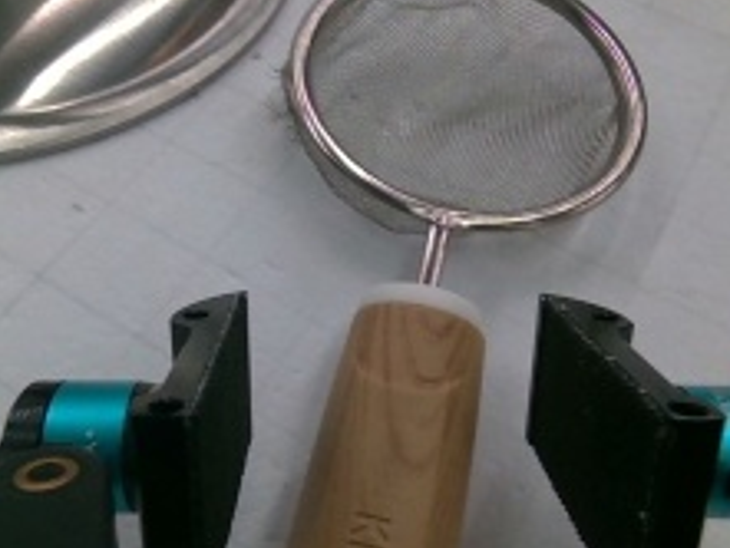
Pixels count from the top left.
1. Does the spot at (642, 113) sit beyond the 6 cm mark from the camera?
Yes
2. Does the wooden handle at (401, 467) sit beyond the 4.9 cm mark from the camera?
Yes
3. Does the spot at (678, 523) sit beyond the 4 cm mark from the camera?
Yes
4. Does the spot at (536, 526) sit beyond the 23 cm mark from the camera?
No
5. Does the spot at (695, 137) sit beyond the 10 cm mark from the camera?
Yes
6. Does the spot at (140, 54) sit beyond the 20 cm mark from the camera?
No
